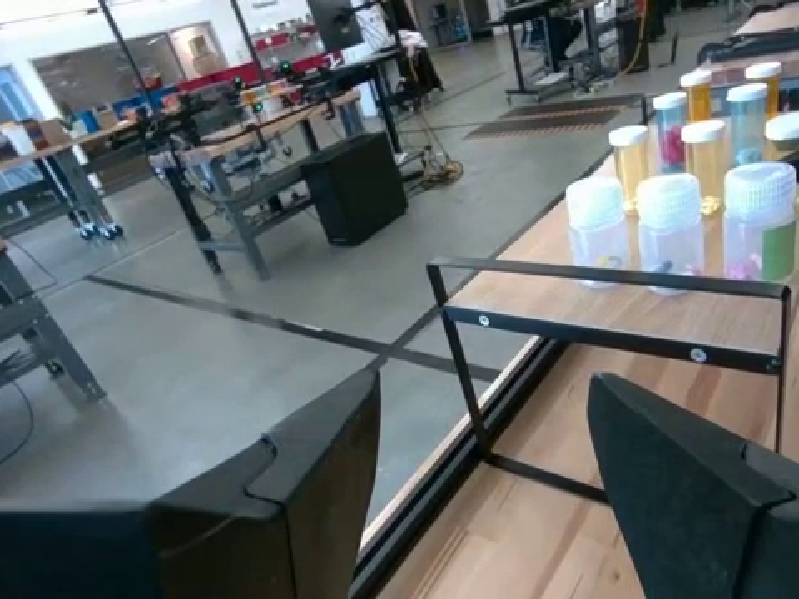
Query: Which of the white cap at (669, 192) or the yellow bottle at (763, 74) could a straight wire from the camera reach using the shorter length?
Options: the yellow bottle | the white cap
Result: the white cap
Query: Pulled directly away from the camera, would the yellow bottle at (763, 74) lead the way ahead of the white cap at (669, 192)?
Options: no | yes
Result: yes
